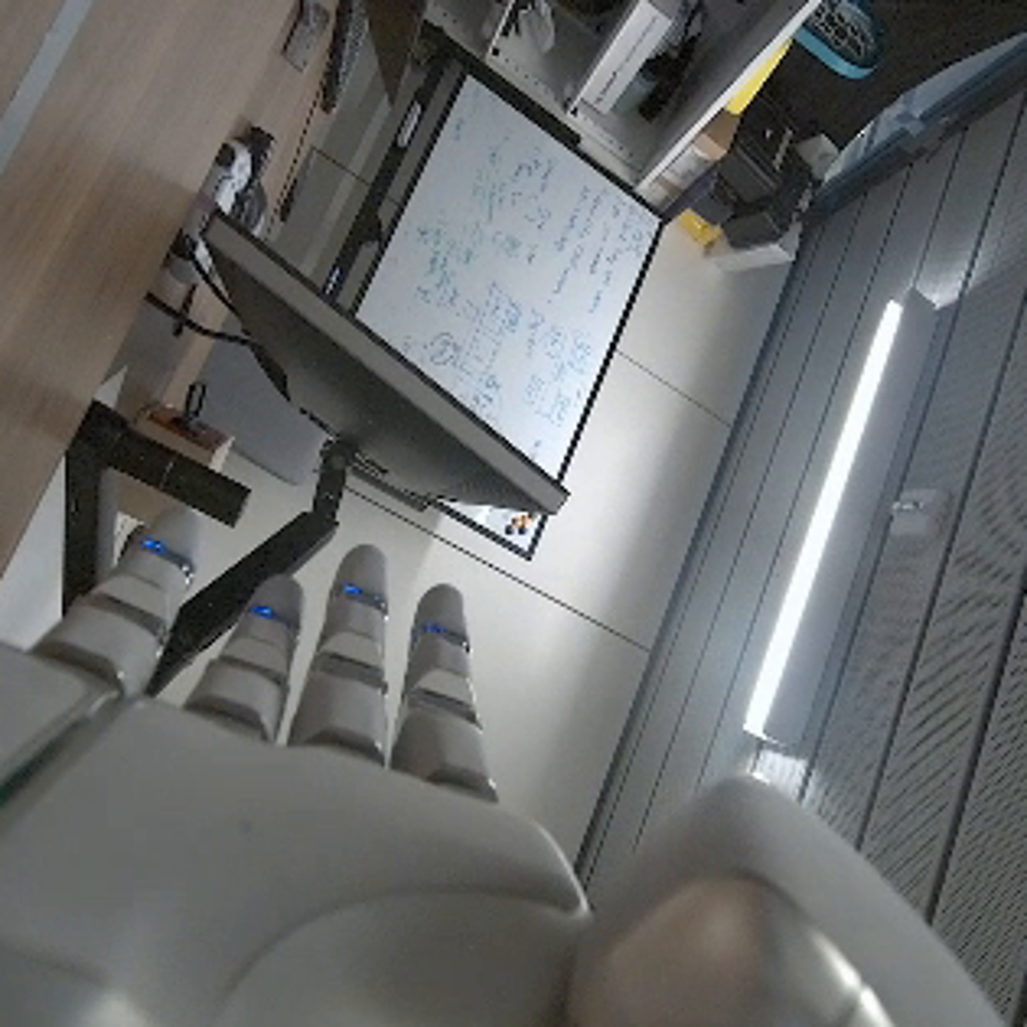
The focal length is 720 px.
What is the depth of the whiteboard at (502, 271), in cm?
224.1
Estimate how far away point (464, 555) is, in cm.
244.3
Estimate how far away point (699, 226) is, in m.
2.671
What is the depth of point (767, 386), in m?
2.689
